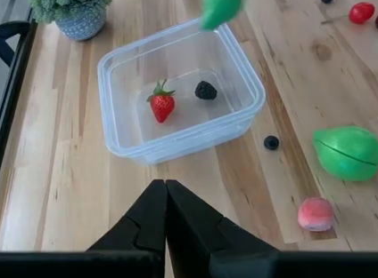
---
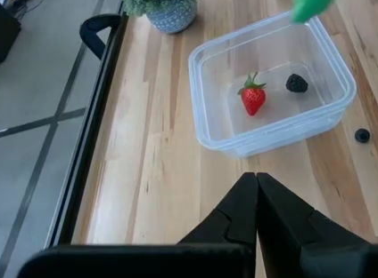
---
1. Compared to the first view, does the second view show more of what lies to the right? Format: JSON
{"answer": "no"}
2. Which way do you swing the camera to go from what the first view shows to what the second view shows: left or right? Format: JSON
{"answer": "left"}
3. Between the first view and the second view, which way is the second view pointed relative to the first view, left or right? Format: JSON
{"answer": "left"}
